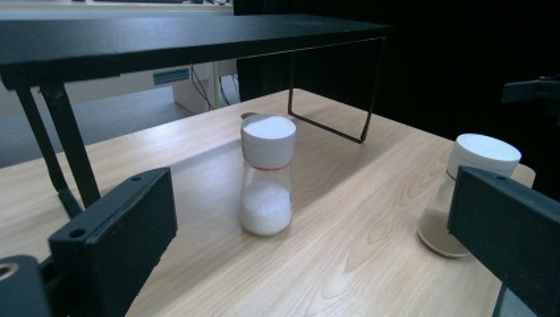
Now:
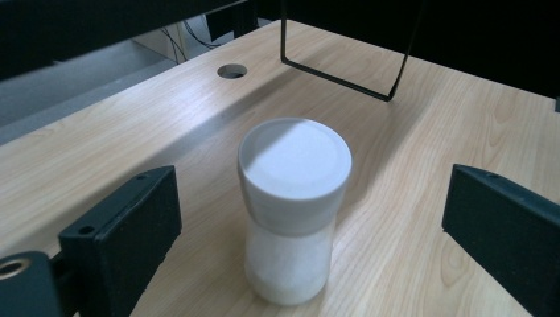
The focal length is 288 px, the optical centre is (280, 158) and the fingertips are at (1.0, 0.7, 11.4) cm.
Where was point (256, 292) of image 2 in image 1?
[243, 226]
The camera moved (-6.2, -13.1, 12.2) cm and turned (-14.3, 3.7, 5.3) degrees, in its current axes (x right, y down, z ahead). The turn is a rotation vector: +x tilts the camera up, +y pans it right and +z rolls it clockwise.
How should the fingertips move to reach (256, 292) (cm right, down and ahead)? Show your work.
In image 1: (243, 226)
Lens distortion: small
Without the rotation = (243, 226) rotated by (14.3, -3.7, -5.3) degrees = (228, 157)
Disparity in y = 157 − 292 = -135 px
Pixels from centre = 157 − 158 = -1 px
Depth = (focal length × move down − pixels from centre × move ahead) ÷ disparity = (288 × (-13.1) − (-1) × 12.2) ÷ (-135) = (-3772.8 − (-12.2)) ÷ (-135) = -3760.6 ÷ (-135) = 27.9 cm
Right of the camera = (x − centre x) × depth ÷ focal length = (256 − 280) × 27.9 ÷ 288 = -2.3 cm
Down from the camera = (y − centre y) × depth ÷ focal length = (292 − 158) × 27.9 ÷ 288 = 13.0 cm
Offset = (right, down, depth) − fingertips = (-2.3, 13.0, 27.9) − (1.0, 0.7, 11.4) = (-3.3, 12.3, 16.5) cm
Between the fingers? no
